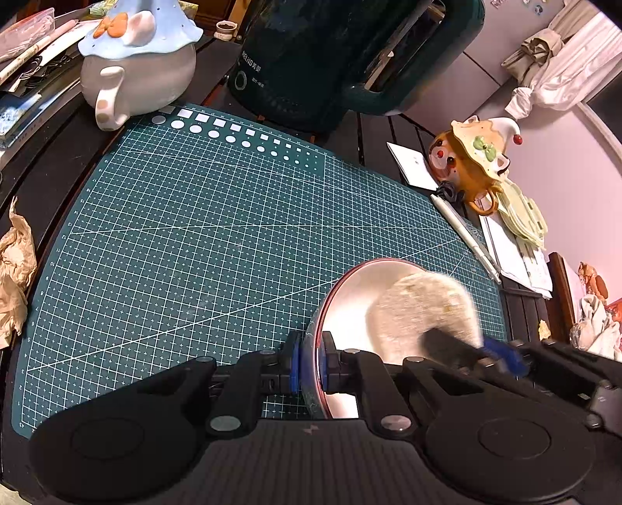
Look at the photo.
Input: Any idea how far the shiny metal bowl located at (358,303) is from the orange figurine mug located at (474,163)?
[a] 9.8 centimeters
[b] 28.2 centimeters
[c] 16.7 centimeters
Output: b
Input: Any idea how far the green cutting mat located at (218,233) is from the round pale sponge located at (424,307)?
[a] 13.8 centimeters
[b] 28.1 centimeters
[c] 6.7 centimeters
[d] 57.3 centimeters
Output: a
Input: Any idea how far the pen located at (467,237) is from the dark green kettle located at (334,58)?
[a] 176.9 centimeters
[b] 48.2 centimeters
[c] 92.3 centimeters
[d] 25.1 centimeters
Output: d
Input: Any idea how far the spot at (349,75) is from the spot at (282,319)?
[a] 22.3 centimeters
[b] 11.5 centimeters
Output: a
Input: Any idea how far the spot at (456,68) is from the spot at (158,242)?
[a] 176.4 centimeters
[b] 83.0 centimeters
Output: a
